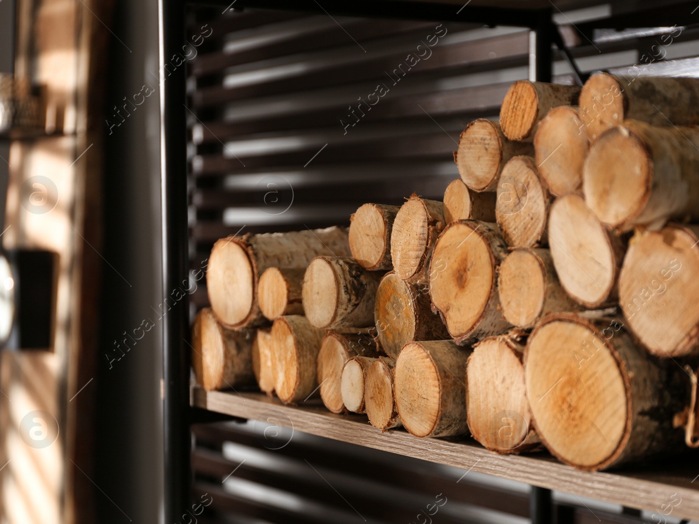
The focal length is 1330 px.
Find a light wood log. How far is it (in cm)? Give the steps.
Pixel: (601, 394)
Edge pixels: (528, 343), (680, 450)
Span in the image = √((680 - 528)² + (450 - 343)²) = 186 px
Real span ≈ 11.2 cm
Depth = focal length × real span / span in the image = 1330 × 11.2 / 186 = 80.1 cm
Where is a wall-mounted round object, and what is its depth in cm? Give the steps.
Pixel: (18, 298)
Edge pixels: (16, 249), (20, 349)
Span in the image = √((20 - 16)² + (349 - 249)²) = 100 px
Real span ≈ 15.6 cm
Depth = focal length × real span / span in the image = 1330 × 15.6 / 100 = 207.5 cm
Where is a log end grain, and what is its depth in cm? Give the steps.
Pixel: (583, 251)
Edge pixels: (564, 196), (601, 305)
Span in the image = √((601 - 564)² + (305 - 196)²) = 115 px
Real span ≈ 7.2 cm
Depth = focal length × real span / span in the image = 1330 × 7.2 / 115 = 83.3 cm
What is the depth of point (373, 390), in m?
0.993
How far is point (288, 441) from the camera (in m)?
1.801
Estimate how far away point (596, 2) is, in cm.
125.4
